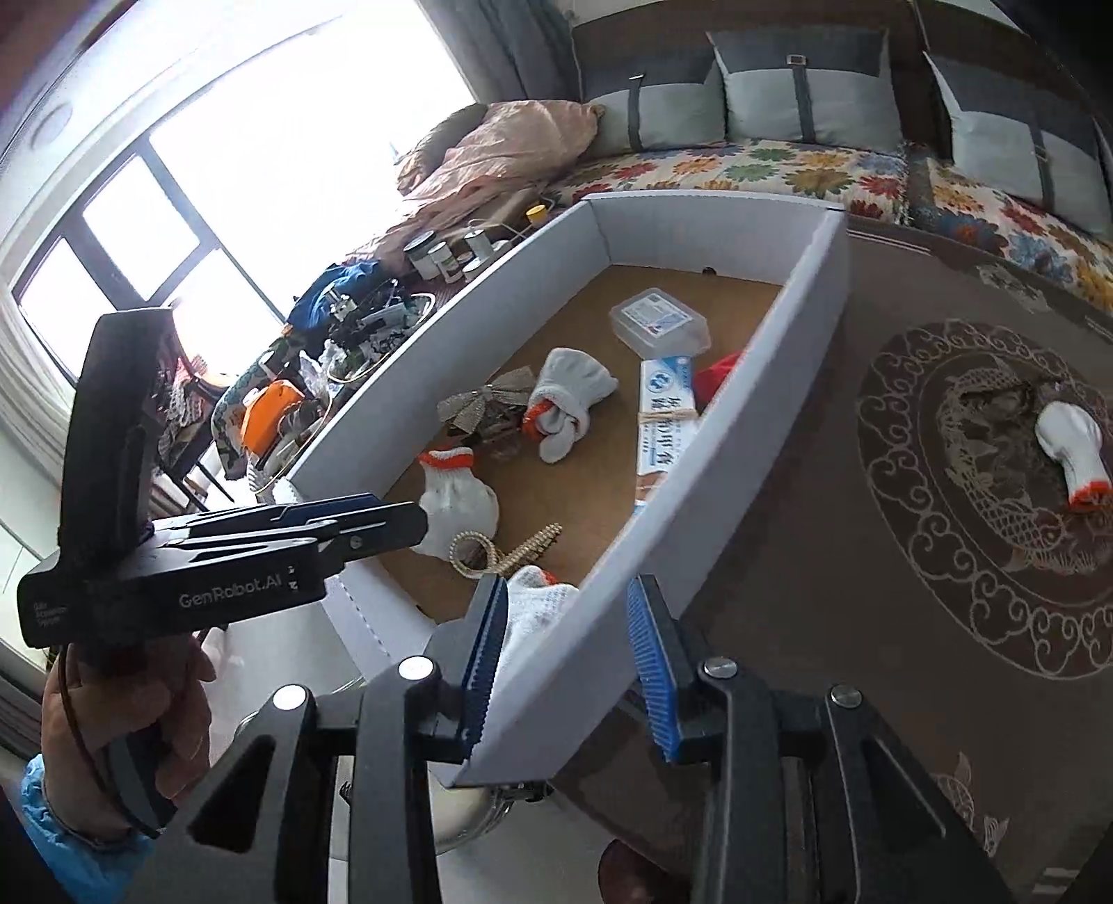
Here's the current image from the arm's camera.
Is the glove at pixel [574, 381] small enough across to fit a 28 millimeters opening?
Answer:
No.
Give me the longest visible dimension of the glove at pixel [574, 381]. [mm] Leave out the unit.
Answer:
83
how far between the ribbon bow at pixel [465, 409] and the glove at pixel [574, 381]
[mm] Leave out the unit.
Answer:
95
